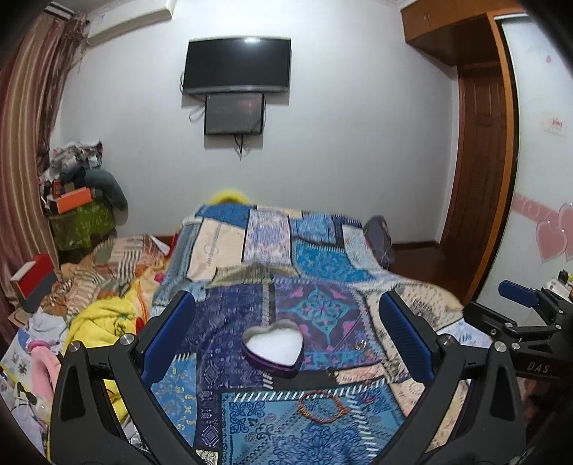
Roughly how far is point (407, 354) from the patchwork bedspread at (315, 265) in the actual scene, in cm? Tell me briefly.
=> About 66.9 centimeters.
What depth would a depth sensor at the camera report for the purple heart-shaped box at (274, 349), in cm? Tell me briefly.
=> Looks like 30.1 centimeters.
What's the camera depth reading for the TV at (236, 64), in cm? Tell me briefly.
=> Around 114.4 centimeters.
Need to know if point (128, 165) is further from the camera than the patchwork bedspread at (315, 265).
=> yes
Judging by depth only, is point (323, 69) nearer to the viewer than point (376, 348)?
=> no
I'd like the distance from the camera to point (202, 151). Answer in cm. Tell me briefly.
=> Roughly 140.3 centimeters.
Tell me the distance between the camera and point (407, 354). Answer in cm. Answer in a sentence.
=> Its depth is about 7.8 centimeters.
